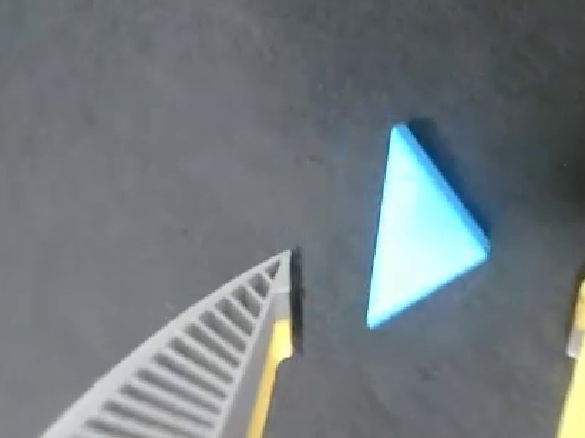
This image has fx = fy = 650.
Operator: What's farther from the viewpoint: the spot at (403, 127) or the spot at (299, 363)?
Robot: I think the spot at (299, 363).
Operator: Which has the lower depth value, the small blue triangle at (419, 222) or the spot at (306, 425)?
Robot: That would be the small blue triangle at (419, 222).
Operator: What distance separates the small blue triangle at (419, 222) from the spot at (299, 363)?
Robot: Somewhere around 4.8cm.
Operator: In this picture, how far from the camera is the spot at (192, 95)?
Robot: Roughly 16.0cm from the viewpoint.
